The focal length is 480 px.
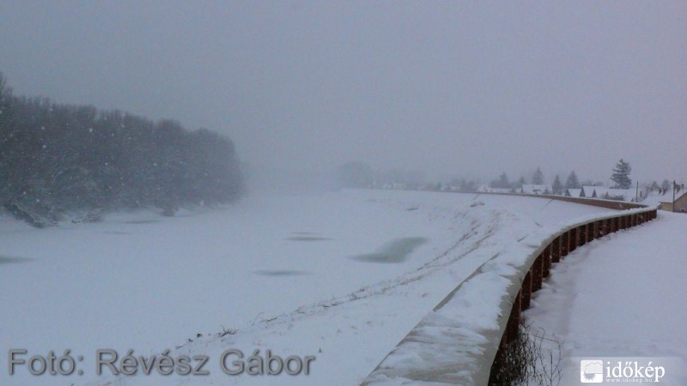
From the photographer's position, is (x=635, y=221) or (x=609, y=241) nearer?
(x=609, y=241)

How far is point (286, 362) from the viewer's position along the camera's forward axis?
778 cm

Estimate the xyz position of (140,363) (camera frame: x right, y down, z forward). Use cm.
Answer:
(-422, 354, 997)

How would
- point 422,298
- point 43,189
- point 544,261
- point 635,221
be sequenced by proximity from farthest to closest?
point 43,189 > point 635,221 > point 422,298 > point 544,261

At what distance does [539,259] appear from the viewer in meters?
8.44

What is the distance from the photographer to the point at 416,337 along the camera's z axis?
3.59 m

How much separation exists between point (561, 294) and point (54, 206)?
52892 mm

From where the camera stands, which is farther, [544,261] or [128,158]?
[128,158]

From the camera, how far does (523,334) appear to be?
5.58 meters

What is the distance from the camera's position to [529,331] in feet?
20.4

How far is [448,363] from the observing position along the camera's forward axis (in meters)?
3.08

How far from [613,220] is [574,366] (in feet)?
58.8

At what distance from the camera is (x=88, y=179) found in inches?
2169

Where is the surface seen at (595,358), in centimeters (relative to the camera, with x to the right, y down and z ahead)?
(275, 181, 524)

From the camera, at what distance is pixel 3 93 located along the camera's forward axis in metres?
46.8

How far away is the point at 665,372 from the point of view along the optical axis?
192 inches

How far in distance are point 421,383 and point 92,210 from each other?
193 feet

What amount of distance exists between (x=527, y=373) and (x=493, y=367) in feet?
2.64

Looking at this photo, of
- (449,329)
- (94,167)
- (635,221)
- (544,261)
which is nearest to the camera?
(449,329)

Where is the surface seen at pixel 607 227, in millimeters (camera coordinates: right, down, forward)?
(10670, 1405, 19391)

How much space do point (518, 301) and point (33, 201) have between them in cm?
5266

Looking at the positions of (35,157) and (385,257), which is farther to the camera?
(35,157)

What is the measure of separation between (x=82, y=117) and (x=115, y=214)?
44.5 ft
